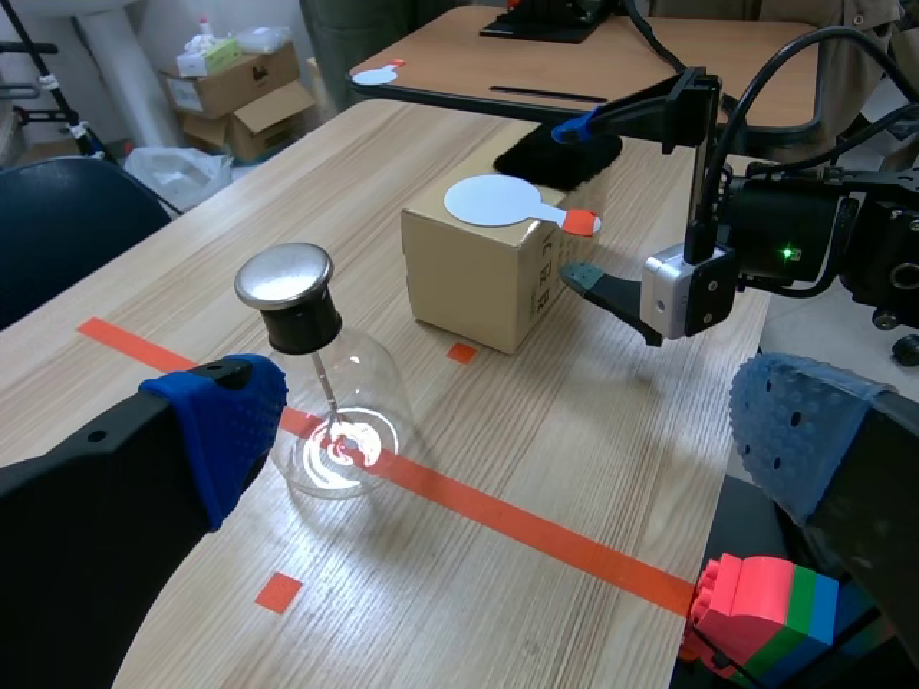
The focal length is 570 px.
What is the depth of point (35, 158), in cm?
188.7
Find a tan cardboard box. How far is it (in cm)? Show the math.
Position in the image: (206, 96)
Edges: (170, 97), (299, 71)
Size in the image = sqrt((299 - 170)^2 + (97 - 71)^2) = 132 px
Real size ≈ 50.6 cm
Distance = focal length * real size / size in the image = 570 * 50.6 / 132 = 218.5 cm
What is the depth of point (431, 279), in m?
0.44
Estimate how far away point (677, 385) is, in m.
0.42
